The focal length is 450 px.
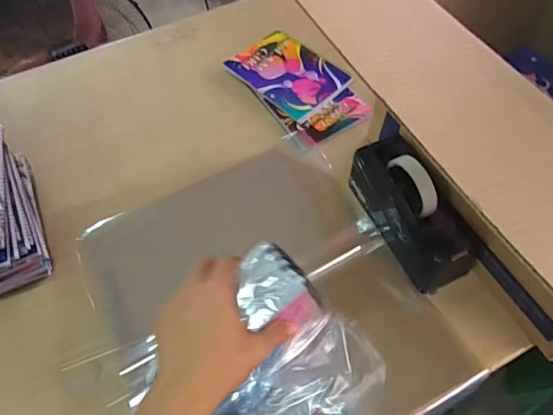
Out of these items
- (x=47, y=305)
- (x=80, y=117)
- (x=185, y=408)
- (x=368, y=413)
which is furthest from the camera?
(x=80, y=117)

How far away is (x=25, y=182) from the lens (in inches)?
26.82

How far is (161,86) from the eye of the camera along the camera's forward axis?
85.0cm

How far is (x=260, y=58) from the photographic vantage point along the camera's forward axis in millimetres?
871

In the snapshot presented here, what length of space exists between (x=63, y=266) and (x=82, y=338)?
0.381 ft

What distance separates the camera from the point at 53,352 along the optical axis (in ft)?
1.946

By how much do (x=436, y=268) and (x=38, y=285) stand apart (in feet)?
1.800

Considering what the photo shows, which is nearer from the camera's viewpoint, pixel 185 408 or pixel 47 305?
pixel 185 408

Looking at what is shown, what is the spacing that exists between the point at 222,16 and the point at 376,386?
2.447 feet

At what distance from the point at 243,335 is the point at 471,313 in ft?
1.293

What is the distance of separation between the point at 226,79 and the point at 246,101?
6.9 centimetres

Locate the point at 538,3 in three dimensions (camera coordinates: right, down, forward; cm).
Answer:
(44.4, -34.7, 75.4)

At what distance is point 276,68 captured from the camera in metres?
0.856

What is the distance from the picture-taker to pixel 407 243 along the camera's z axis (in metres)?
0.609

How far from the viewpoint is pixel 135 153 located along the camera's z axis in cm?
74.4

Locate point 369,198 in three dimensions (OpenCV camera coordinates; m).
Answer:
(0.134, -0.015, 0.658)

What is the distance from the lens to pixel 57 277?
65.3 cm

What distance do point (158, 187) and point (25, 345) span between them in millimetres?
288

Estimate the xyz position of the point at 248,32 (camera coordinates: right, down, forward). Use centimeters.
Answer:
(-6.1, -37.0, 92.8)

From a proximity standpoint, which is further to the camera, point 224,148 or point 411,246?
point 224,148

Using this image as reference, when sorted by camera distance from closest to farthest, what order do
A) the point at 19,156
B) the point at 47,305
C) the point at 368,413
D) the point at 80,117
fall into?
the point at 368,413, the point at 47,305, the point at 19,156, the point at 80,117

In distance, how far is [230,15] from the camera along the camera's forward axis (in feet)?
3.001

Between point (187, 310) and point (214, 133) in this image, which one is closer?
point (187, 310)
